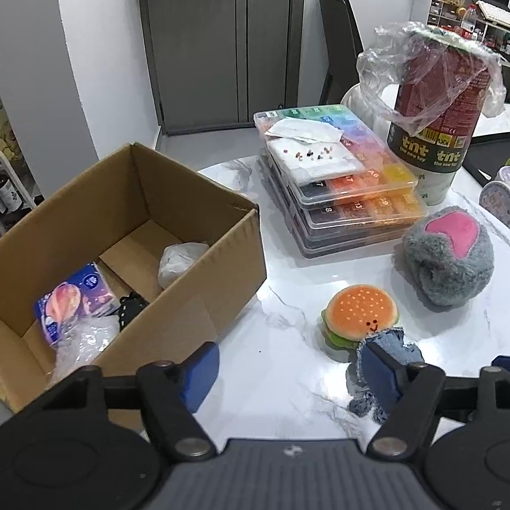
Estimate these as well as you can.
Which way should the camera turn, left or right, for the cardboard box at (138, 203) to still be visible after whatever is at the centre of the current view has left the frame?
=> left
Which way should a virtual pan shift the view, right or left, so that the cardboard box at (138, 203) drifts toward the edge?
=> right
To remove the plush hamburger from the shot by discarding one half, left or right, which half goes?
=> right
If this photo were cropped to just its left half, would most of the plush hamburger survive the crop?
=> no
